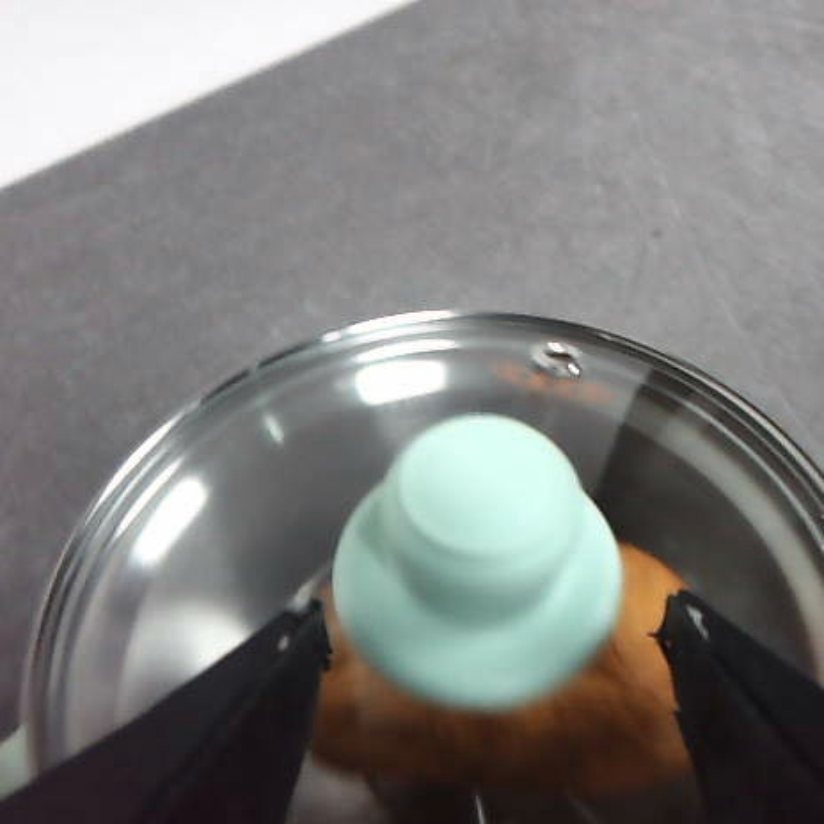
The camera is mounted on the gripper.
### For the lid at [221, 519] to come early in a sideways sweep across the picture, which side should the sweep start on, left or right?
left

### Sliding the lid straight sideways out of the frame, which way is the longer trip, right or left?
right

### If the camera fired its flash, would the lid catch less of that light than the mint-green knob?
yes

